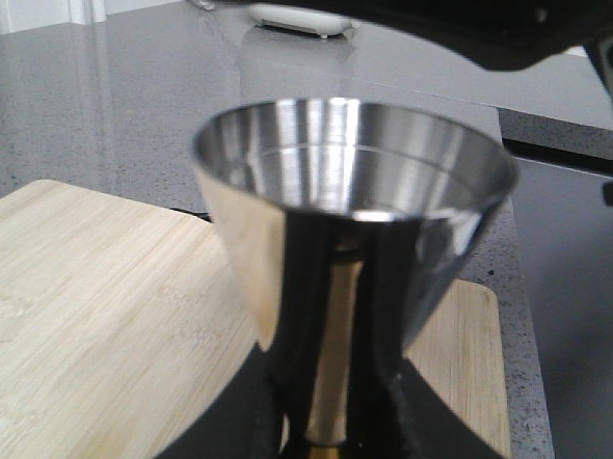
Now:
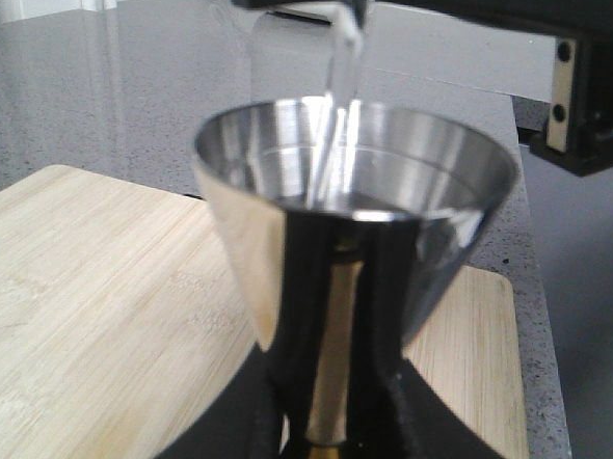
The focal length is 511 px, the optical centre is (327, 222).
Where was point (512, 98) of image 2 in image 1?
[498, 110]
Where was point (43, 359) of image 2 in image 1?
[27, 377]
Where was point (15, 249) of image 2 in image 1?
[0, 265]
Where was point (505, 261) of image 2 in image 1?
[490, 272]
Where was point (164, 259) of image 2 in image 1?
[151, 274]
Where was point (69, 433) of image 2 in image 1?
[53, 451]
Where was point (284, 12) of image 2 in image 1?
[273, 26]
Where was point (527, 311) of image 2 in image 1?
[512, 322]
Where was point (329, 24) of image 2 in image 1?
[318, 37]
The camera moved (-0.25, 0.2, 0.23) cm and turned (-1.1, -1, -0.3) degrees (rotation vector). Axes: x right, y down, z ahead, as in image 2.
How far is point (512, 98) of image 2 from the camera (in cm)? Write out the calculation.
In image 1: (498, 110)
Lens distortion: small
Corrected for the turn = (498, 110) rotated by (1.1, 1, 0.3) degrees = (509, 100)
Shift in x = 509 - 512 = -3 px, too small to triangulate
Depth ≈ 66.4 cm
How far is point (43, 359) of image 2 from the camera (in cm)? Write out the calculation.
In image 1: (27, 377)
Lens distortion: small
Corrected for the turn = (27, 377) rotated by (1.1, 1, 0.3) degrees = (40, 363)
Shift in y = 363 - 359 = 4 px, too small to triangulate
Depth ≈ 19.0 cm
